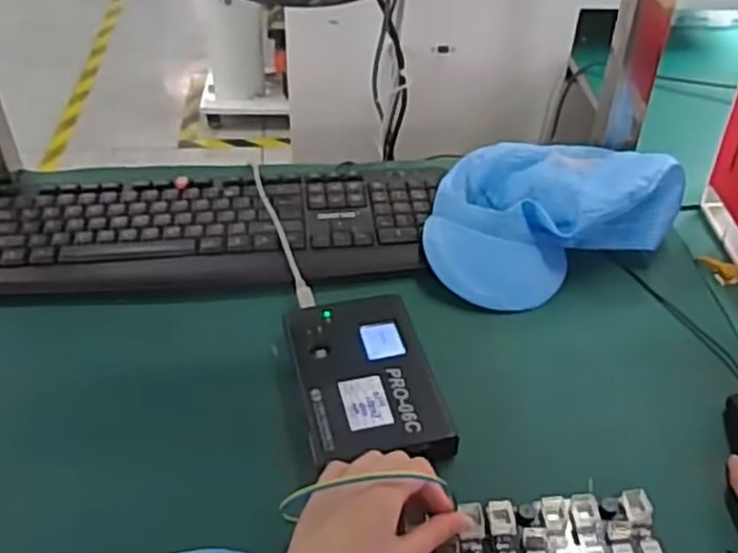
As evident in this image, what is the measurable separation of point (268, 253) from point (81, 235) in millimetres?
167

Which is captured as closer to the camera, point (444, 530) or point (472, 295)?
point (444, 530)

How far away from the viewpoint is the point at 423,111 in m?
1.118

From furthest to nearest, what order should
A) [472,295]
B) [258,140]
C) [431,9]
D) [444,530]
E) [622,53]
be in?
[258,140] → [431,9] → [622,53] → [472,295] → [444,530]

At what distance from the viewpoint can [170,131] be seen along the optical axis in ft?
7.718

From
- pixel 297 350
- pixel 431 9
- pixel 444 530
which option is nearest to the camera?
pixel 444 530

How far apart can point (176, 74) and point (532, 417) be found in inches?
88.66

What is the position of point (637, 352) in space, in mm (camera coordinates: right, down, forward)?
(226, 64, 632)

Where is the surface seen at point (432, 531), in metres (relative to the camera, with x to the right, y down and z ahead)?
(0.040, 0.159, 0.472)

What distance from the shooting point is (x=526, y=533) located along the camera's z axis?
49.4cm

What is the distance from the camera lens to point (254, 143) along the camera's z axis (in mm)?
2289

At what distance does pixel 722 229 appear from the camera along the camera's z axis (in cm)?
77.9

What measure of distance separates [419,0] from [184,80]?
1.663m

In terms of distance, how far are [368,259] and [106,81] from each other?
2.036m

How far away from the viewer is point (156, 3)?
262.6cm

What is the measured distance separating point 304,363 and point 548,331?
211mm

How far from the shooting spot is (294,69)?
1092mm

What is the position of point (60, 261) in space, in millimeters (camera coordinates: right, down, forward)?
(-264, -12, 677)

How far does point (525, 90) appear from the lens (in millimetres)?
1144

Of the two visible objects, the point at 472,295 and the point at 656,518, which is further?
the point at 472,295

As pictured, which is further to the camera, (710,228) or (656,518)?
(710,228)

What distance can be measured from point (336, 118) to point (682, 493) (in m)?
0.741

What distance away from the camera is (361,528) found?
0.447 meters
